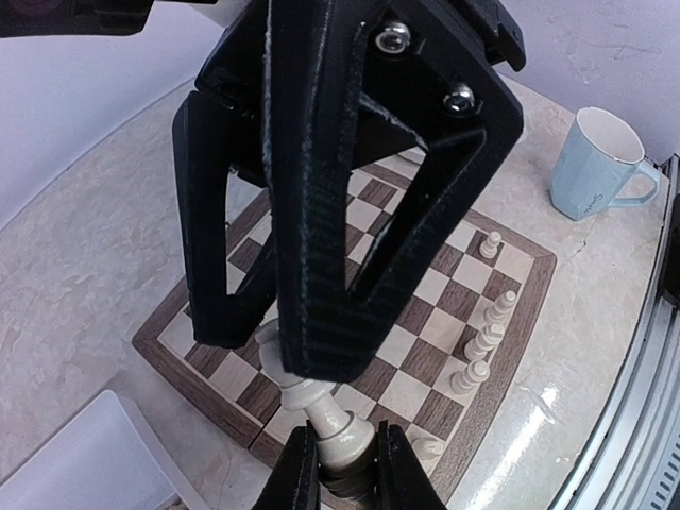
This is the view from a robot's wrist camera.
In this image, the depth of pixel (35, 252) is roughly 37 cm.
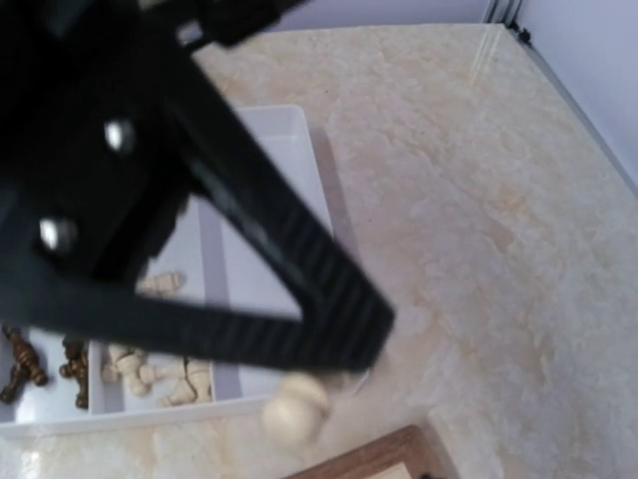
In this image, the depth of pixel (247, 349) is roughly 9 cm.
